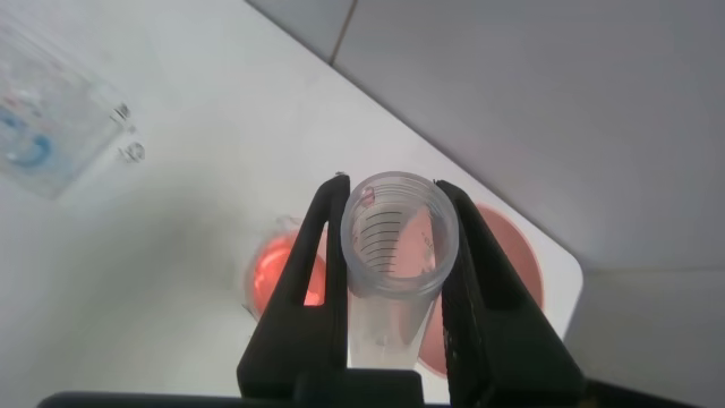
**Question:** How far is the spot at (250, 83) from where the picture was taken?
[A] 26 inches
[B] 14 inches
[C] 83 inches
[D] 46 inches
**Answer:** [B] 14 inches

**Question:** If you stretched a string from the spot at (250, 83) straight to the spot at (23, 76), how long would it be?
[A] 7 inches
[B] 4 inches
**Answer:** [A] 7 inches

**Question:** Work out how far the spot at (23, 76) is from the camera's viewpoint.
[A] 12 inches
[B] 23 inches
**Answer:** [A] 12 inches

